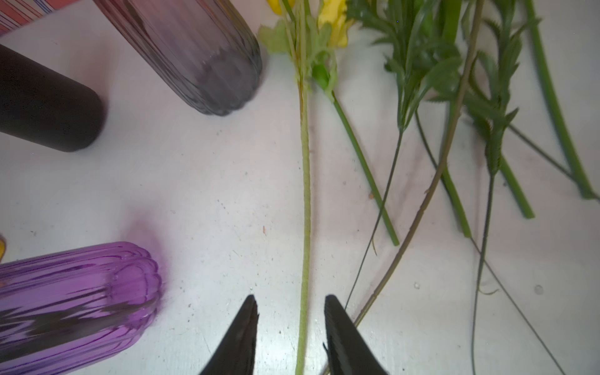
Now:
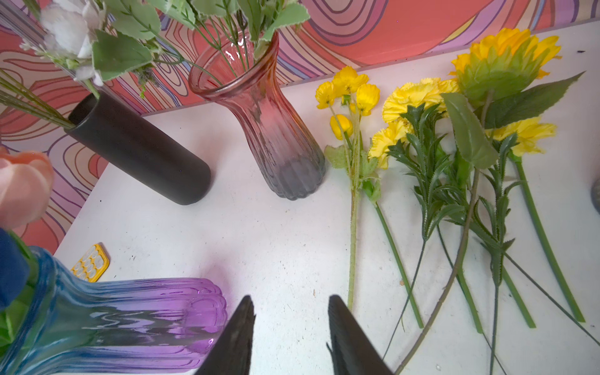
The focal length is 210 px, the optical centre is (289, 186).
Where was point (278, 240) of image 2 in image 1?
[212, 174]
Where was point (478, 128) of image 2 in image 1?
out of view
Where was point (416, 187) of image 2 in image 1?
[388, 64]
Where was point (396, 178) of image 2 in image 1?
[359, 57]
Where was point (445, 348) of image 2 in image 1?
[425, 262]
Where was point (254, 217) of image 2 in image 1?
[176, 149]
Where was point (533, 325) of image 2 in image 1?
[531, 215]
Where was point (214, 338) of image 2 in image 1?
[148, 309]
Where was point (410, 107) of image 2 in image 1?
out of view
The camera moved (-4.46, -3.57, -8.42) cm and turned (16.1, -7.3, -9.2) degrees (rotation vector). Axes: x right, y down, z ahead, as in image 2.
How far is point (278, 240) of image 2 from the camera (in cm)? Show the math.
In image 1: (212, 174)
Lens distortion: small
With the camera's turn undone = (212, 174) rotated by (-16.1, 7.3, 9.2) degrees = (238, 223)
Shift in x = 238 - 278 = -40 px
Pixels from centre = 238 - 289 = -51 px
Depth = (focal length · move right - pixels from centre · move ahead) / shift = (210 · (-4.46) - (-51) · (-8.42)) / (-40) = (-936.6 - 429.42) / (-40) = -1366.02 / (-40) = 34.2 cm
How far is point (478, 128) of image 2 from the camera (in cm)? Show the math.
In image 1: out of view, so can't triangulate
Depth by eye ≈ 21.4 cm
